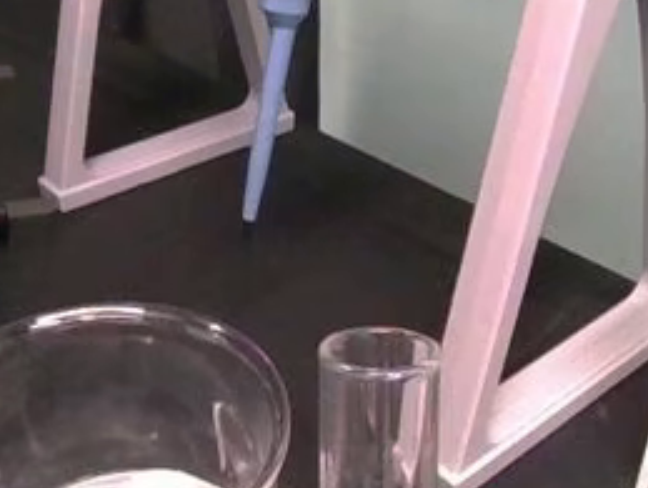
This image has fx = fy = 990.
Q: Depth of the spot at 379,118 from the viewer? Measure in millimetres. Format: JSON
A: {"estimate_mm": 992}
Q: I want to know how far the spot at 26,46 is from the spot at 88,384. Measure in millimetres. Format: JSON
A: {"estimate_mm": 522}
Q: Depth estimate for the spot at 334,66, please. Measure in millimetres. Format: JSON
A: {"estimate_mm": 1004}
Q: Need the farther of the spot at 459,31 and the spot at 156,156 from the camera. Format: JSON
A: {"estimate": "spot at 459,31"}
